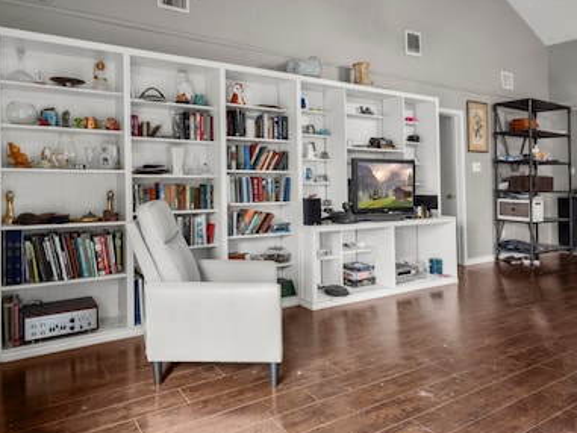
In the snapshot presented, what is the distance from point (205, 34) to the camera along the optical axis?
12.0 feet

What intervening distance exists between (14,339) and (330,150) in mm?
3181

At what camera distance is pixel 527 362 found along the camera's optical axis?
2.84 m

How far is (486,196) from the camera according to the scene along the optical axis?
626cm

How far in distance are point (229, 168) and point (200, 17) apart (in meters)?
1.38

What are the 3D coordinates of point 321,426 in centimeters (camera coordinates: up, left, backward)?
(-94, -13, -204)

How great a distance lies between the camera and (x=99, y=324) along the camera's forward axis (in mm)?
3062

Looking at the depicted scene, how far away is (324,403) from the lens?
7.37ft

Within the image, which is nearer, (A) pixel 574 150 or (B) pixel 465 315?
(B) pixel 465 315

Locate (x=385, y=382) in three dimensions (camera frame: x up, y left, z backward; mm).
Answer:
(-897, -510, -2503)

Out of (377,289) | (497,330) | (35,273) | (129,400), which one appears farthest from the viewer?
(377,289)

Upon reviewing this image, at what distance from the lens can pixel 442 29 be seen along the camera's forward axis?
5585 millimetres

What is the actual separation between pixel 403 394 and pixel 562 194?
6.13 meters

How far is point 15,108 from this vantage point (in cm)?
266

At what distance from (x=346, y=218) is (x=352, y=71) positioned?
5.46ft

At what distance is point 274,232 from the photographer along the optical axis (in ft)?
12.9

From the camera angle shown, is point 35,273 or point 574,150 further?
point 574,150

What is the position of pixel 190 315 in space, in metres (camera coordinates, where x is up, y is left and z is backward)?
(-0.53, 0.54, -2.32)

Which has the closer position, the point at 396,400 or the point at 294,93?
the point at 396,400

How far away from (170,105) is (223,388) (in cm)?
206

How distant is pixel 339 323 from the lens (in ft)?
11.5

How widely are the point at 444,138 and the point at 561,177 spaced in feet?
8.03

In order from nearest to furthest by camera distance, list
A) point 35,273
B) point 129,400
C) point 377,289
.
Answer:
point 129,400
point 35,273
point 377,289
